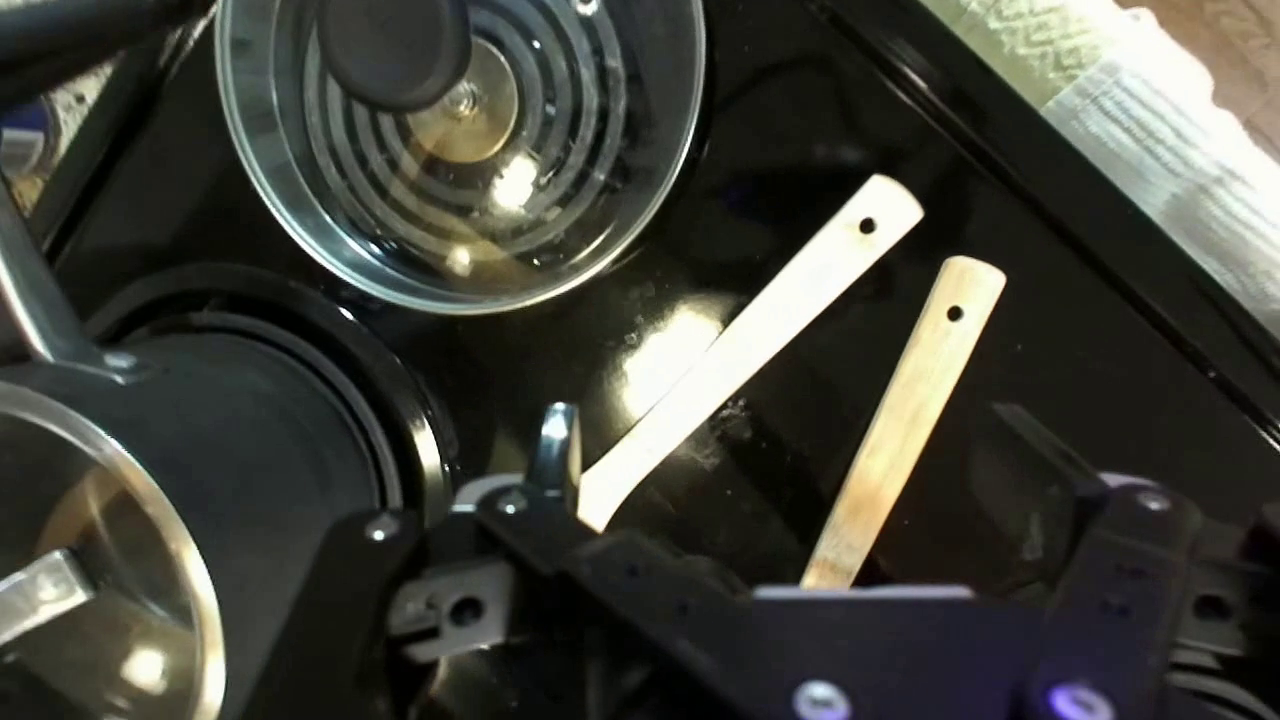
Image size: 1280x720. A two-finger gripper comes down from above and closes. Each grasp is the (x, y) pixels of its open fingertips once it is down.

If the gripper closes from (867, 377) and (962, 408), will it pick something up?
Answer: Yes

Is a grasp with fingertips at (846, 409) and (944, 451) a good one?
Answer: Yes

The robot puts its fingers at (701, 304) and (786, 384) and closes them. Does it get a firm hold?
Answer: Yes

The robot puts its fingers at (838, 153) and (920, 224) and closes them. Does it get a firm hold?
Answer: No

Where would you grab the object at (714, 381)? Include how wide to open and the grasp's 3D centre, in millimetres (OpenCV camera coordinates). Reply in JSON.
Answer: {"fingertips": [[697, 320], [770, 390]], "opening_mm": 45, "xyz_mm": [40, -3, 329]}

